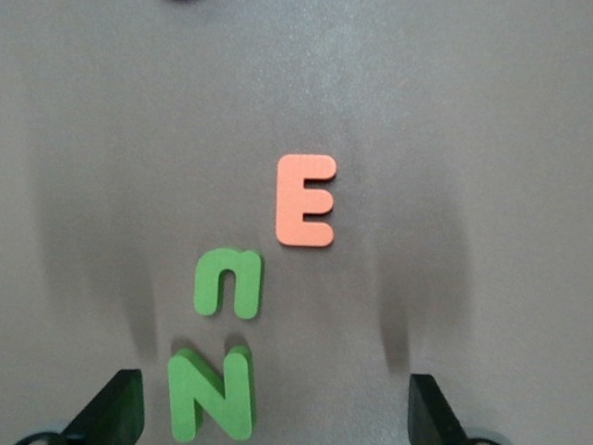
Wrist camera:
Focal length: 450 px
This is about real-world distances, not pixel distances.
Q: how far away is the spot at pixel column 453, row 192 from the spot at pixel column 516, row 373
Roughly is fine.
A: 7 centimeters
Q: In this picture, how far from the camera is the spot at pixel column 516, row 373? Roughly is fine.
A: 16 centimeters
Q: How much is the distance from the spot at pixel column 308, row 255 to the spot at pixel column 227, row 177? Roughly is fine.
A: 4 centimeters
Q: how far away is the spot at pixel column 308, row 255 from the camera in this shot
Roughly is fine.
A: 17 centimeters
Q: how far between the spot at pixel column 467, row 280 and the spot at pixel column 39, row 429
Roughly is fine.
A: 17 centimeters
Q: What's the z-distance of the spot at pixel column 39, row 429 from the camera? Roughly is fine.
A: 17 centimeters
